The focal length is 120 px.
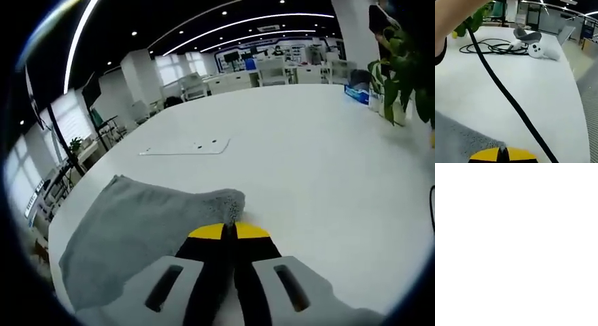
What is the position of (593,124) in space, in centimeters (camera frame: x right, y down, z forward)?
(15.6, 7.9, 18.9)

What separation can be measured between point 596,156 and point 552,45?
72.5 centimetres

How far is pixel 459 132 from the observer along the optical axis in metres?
0.145

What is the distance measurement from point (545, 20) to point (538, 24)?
395mm

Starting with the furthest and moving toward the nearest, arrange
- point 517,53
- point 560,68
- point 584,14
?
1. point 584,14
2. point 517,53
3. point 560,68

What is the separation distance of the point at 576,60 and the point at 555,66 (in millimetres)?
3764

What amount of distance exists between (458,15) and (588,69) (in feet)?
1.251

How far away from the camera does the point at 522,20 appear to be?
5.141 meters

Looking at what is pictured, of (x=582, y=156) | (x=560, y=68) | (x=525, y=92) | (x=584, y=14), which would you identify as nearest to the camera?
(x=582, y=156)

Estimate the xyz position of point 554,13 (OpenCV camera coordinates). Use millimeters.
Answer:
(1941, -3461, 5074)

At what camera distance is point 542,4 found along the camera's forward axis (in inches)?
192.49

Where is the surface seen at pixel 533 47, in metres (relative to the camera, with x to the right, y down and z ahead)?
(0.070, -0.138, 0.467)

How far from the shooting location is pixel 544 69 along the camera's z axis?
0.380m

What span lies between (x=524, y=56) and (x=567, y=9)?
248.06 inches

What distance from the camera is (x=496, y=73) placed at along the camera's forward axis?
1.015 ft

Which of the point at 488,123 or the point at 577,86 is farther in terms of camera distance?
the point at 577,86

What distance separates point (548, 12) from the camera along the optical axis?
199.92 inches

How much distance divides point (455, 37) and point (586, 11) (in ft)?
22.516

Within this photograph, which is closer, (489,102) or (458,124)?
(458,124)

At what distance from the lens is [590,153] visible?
5.38 inches

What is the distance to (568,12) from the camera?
4.917 meters

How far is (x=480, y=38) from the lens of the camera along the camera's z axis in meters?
0.714

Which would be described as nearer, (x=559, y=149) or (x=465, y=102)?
(x=559, y=149)
